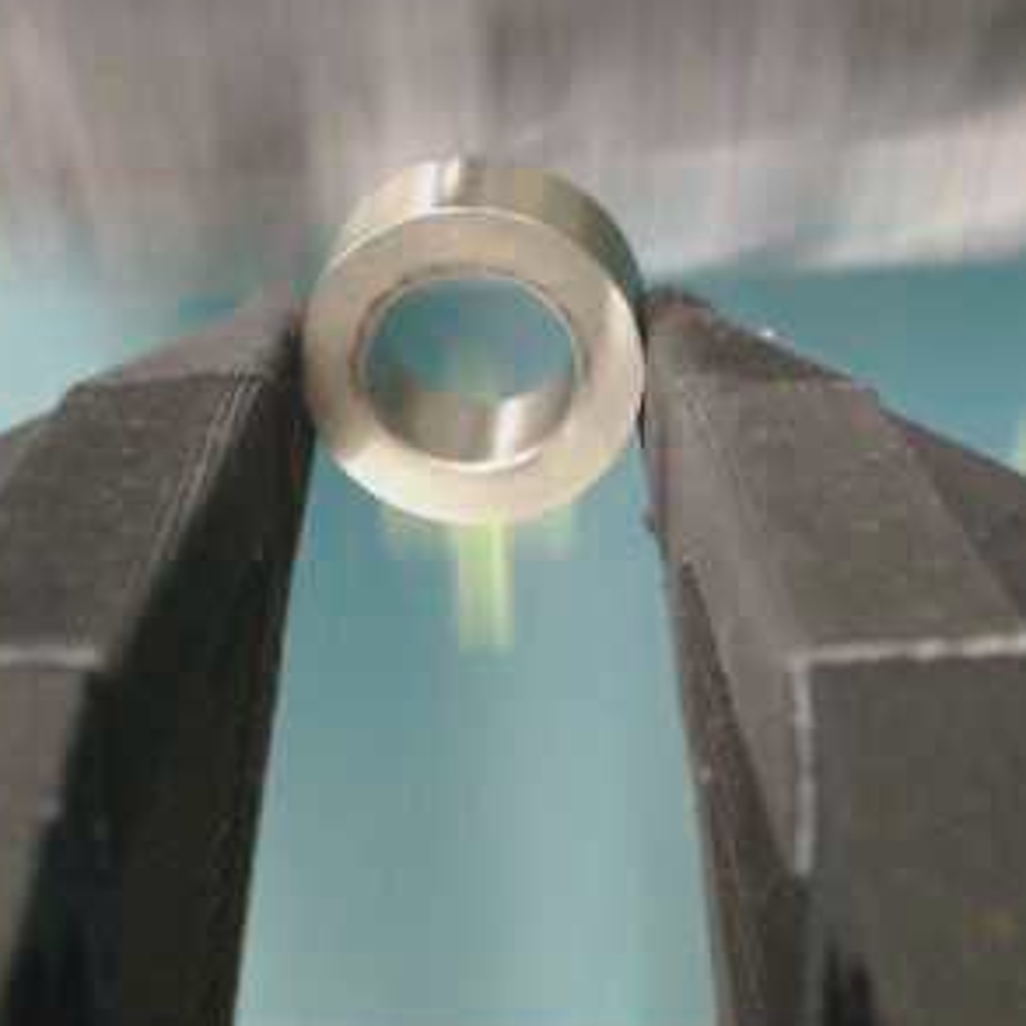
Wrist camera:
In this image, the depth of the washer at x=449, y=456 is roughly 152 mm.
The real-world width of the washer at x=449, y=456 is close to 22 mm.
